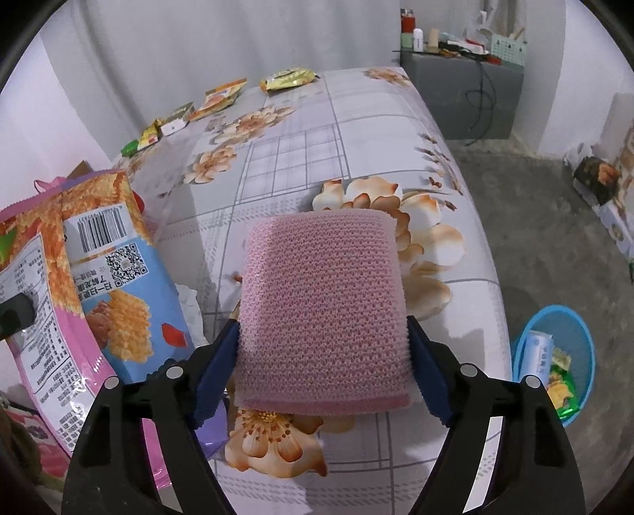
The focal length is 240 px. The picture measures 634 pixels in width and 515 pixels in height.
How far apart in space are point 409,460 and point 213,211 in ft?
0.75

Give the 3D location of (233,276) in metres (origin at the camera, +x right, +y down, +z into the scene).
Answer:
(-0.061, 0.010, 0.158)

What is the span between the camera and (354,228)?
116mm

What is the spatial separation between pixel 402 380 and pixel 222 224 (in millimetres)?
172

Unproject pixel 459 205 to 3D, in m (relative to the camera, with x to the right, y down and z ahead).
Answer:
(0.101, -0.041, 0.158)

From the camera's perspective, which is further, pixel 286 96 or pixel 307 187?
pixel 286 96

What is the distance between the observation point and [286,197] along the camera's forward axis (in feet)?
0.61

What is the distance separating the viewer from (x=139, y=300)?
0.10 metres

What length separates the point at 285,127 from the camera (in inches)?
9.87

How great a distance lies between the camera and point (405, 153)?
0.614 ft

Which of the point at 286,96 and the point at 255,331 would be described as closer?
the point at 255,331

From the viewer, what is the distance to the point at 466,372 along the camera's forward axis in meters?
0.07

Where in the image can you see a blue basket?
(579, 329)

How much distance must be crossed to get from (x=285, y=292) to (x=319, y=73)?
1.419 feet

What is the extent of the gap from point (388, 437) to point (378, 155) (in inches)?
7.94

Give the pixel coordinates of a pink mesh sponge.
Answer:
[323,309]

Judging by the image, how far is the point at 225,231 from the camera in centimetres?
18.2

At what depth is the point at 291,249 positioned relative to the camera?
115mm

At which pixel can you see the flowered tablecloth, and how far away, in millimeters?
[357, 119], 229 millimeters

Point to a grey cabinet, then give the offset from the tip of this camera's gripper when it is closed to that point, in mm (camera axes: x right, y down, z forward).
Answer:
(464, 91), offset (555, -706, 541)
